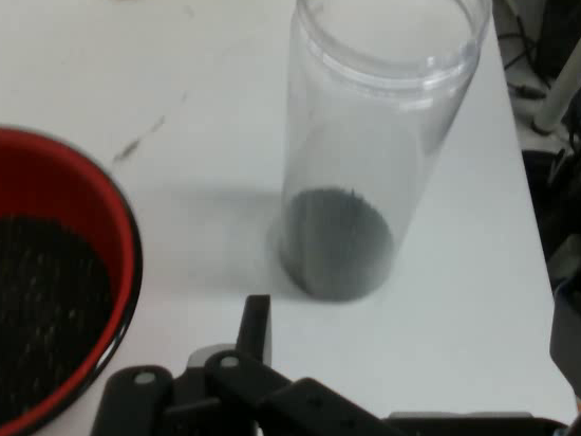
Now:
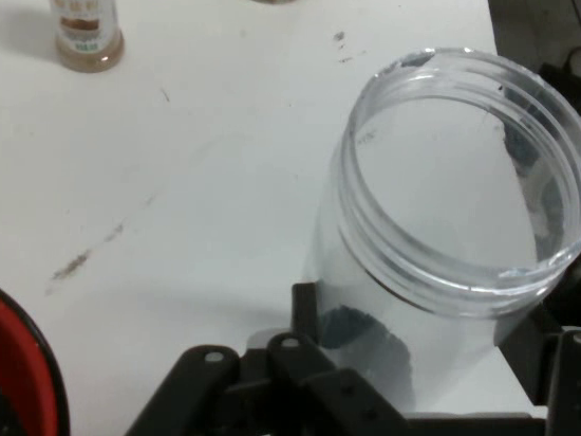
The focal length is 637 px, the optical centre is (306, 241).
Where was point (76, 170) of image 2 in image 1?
[123, 76]
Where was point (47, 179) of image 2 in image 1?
[100, 84]
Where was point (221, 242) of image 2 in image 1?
[246, 126]
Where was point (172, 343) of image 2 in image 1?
[213, 204]
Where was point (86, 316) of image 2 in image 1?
[143, 187]
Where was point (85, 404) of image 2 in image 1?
[149, 250]
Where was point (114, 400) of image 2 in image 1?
[172, 247]
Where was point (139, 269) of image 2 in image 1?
[182, 150]
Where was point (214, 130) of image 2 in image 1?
[234, 37]
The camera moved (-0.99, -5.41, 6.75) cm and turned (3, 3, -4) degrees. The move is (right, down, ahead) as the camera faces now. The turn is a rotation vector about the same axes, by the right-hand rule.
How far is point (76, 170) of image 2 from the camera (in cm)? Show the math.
Same point in image 1: (123, 76)
Lens distortion: small
With the camera's turn undone = (123, 76) rotated by (-3, -3, 4) degrees = (100, 95)
Parallax in y = 95 - 170 = -75 px
Pixels from centre = 95 - 241 = -146 px
Depth = (focal length × move down - pixels from centre × move ahead) / parallax = (637 × (-5.41) - (-146) × 6.75) / (-75) = (-3446.17 - (-985.5)) / (-75) = -2460.67 / (-75) = 32.8 cm
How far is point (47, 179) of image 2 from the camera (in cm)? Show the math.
Same point in image 1: (100, 84)
Lens distortion: small
With the camera's turn undone = (100, 84) rotated by (-3, -3, 4) degrees = (76, 101)
Parallax in y = 101 - 179 = -78 px
Pixels from centre = 101 - 241 = -140 px
Depth = (focal length × move down - pixels from centre × move ahead) / parallax = (637 × (-5.41) - (-140) × 6.75) / (-78) = (-3446.17 - (-945)) / (-78) = -2501.17 / (-78) = 32.1 cm
